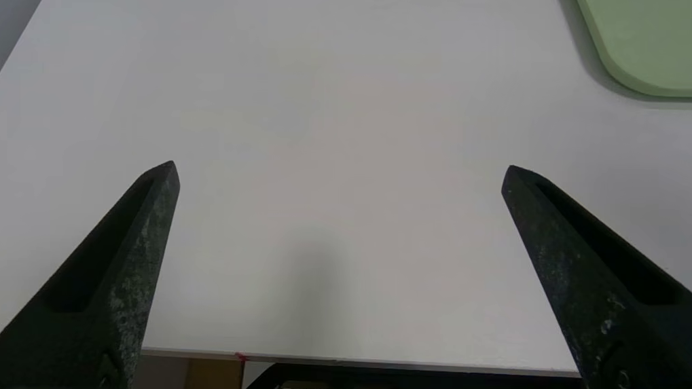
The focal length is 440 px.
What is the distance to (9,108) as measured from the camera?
27.7cm

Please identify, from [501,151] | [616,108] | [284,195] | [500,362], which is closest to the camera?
[500,362]

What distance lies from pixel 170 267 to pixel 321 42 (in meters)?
0.192

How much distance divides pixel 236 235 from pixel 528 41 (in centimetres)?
24.9

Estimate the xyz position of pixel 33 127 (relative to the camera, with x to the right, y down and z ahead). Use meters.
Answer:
(-0.205, -0.044, 0.270)

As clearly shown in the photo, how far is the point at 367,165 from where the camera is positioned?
264mm

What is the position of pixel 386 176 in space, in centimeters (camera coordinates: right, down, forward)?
(2.3, -1.0, 26.1)

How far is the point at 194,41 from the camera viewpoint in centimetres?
31.5

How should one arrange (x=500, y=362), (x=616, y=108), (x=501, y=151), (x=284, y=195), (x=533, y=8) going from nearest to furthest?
(x=500, y=362) → (x=284, y=195) → (x=501, y=151) → (x=616, y=108) → (x=533, y=8)

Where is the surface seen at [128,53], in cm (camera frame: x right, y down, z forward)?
(-16.0, -10.3, 30.7)

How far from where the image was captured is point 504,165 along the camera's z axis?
268mm

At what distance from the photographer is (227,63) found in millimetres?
304

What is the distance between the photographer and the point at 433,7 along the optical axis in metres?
0.342

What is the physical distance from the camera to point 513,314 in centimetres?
22.3

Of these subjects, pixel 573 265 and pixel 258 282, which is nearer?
pixel 573 265

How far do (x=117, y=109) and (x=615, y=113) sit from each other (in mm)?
325

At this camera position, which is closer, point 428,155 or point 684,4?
point 428,155

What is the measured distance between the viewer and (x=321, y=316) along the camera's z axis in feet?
0.714

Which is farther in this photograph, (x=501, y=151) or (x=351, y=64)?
(x=351, y=64)

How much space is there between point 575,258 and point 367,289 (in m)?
0.141

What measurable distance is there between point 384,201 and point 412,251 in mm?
33

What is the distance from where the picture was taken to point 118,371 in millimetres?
76

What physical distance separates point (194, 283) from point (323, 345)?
0.242 feet
